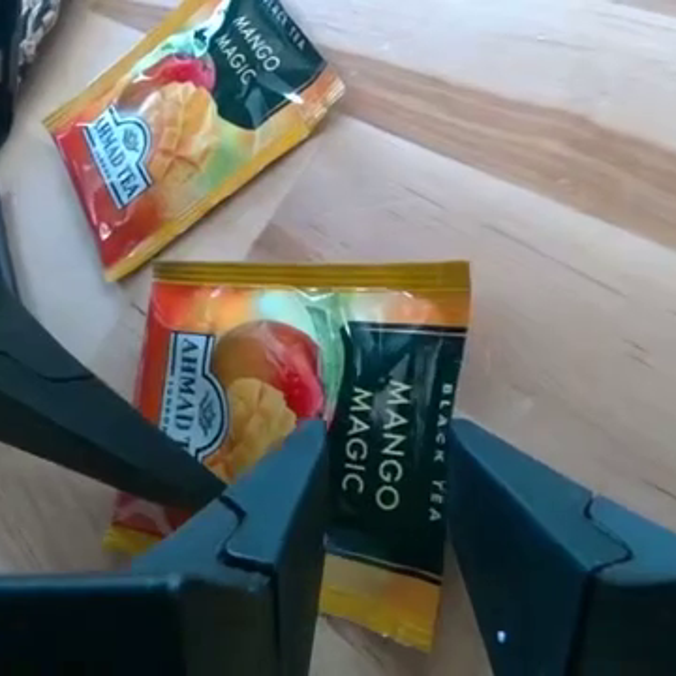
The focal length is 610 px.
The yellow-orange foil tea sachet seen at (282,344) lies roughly 0.03 m from the fingertips.
